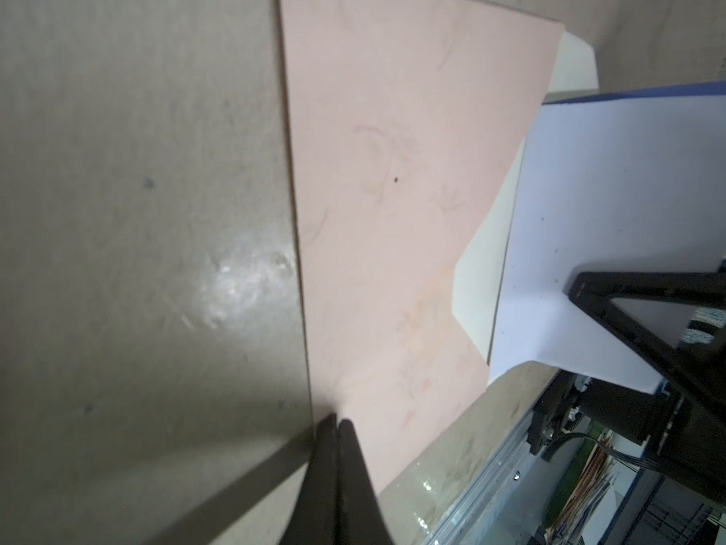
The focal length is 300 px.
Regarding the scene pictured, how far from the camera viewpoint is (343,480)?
0.230 feet

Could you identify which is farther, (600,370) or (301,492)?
(600,370)

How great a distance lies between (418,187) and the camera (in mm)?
87

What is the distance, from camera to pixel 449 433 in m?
0.172

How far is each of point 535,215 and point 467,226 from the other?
49 millimetres

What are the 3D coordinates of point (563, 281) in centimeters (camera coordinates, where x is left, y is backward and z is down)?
(-9.7, -15.8, 0.4)

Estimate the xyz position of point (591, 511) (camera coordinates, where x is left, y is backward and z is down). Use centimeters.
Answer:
(-47.2, -69.6, 46.4)

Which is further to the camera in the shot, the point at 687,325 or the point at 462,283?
the point at 687,325

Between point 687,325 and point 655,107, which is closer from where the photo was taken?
point 655,107

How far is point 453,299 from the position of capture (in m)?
0.125

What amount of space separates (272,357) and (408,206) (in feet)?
0.171

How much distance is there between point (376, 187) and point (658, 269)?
0.140 m

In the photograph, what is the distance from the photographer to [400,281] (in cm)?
9.7

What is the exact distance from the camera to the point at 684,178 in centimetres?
12.6

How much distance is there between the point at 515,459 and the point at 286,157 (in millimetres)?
344

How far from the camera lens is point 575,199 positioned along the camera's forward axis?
13.9 centimetres

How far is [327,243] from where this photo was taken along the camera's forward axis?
0.237ft
